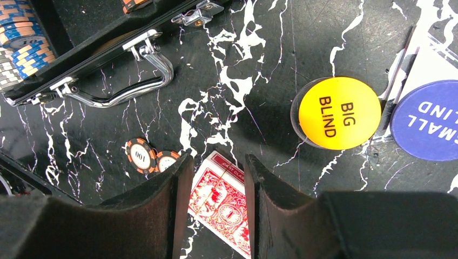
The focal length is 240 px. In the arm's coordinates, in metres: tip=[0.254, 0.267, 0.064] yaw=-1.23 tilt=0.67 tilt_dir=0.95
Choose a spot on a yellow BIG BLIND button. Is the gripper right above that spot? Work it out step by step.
Yellow BIG BLIND button: pixel (339, 109)
Where the gripper would land: (244, 134)
Error right in the picture ~ 0.067 m
Error up in the picture ~ 0.031 m
Picture right, in the arm's axes = (cos(yaw), sin(yaw)) = (cos(-1.23), sin(-1.23)) = (0.334, -0.942)
Picture up, in the arm's axes = (-sin(yaw), cos(yaw)) = (0.942, 0.334)
Move = error right * picture right + error up * picture up = 0.067 * (0.334, -0.942) + 0.031 * (0.942, 0.334) = (0.052, -0.053) m
Target = tip + move = (0.254, 0.267) + (0.052, -0.053) = (0.306, 0.214) m
Distance to move = sqrt(0.052**2 + (-0.053)**2) = 0.074 m
Lined up (within 0.02 m)? 0.074 >= 0.02, so no
